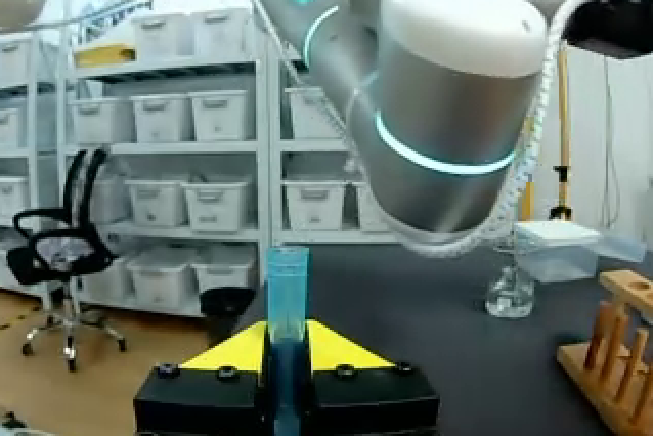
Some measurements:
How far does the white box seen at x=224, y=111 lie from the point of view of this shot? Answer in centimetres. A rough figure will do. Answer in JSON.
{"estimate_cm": 200}
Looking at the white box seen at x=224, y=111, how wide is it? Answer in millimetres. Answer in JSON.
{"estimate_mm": 290}
